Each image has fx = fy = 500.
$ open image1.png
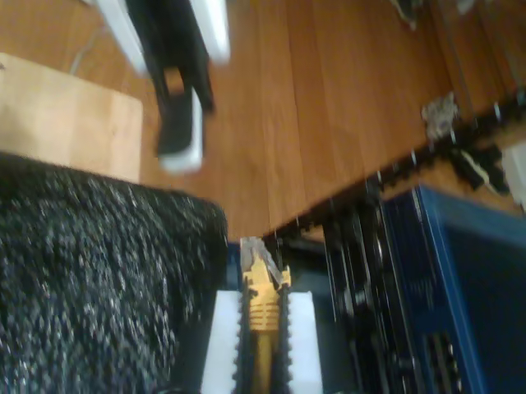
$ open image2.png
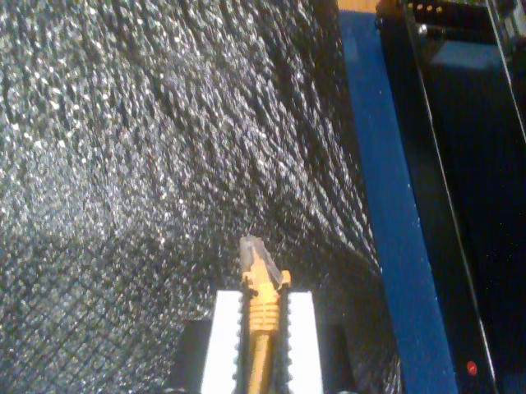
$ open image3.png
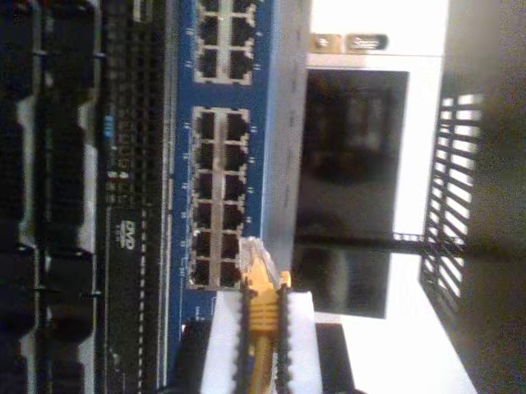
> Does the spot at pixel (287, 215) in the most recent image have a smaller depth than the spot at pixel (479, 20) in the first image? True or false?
true
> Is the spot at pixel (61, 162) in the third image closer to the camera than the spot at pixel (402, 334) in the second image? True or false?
true
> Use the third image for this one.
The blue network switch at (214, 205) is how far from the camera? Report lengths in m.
0.23
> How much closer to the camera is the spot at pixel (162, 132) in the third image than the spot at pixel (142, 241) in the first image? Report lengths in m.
0.29
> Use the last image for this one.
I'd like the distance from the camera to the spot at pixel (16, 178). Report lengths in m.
0.23
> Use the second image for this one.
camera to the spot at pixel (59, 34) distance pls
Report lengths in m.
0.34
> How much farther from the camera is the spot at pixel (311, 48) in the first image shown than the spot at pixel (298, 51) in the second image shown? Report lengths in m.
2.01
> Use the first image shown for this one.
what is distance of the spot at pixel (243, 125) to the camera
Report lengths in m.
1.94
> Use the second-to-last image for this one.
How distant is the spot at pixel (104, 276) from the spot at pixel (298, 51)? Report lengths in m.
0.23
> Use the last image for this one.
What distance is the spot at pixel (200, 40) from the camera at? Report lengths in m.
0.22
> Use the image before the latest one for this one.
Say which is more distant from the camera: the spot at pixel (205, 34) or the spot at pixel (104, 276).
spot at pixel (205, 34)
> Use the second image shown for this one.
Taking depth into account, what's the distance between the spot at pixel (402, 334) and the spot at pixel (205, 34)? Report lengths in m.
0.30
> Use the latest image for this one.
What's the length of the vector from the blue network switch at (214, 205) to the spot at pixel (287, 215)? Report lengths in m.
0.14
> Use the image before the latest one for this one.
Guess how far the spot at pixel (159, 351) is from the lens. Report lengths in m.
0.32
